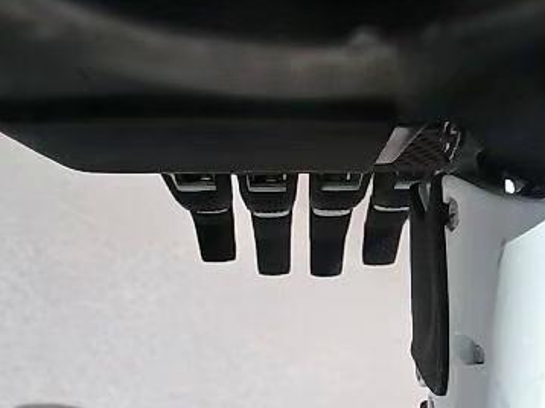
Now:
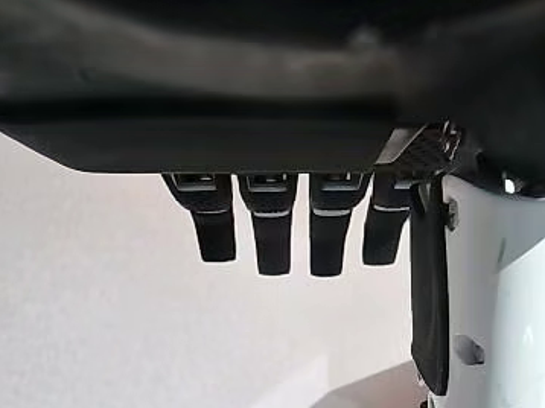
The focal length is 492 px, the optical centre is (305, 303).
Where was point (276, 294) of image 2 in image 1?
[377, 364]
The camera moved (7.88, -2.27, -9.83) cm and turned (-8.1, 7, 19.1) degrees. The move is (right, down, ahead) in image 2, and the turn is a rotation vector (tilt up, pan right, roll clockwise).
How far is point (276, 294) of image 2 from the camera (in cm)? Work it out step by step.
Match in image 1: (377, 364)
Lens distortion: small
Without the rotation = (377, 364) rotated by (8.1, -7, -19.1) degrees = (321, 278)
Shift in x = 321 - 276 = 45 px
Pixels from centre = 321 - 305 = 16 px
Depth = (focal length × move right - pixels from centre × move ahead) / shift = (492 × 7.88 - 16 × (-9.83)) / 45 = (3876.96 - (-157.28)) / 45 = 4034.24 / 45 = 89.6 cm
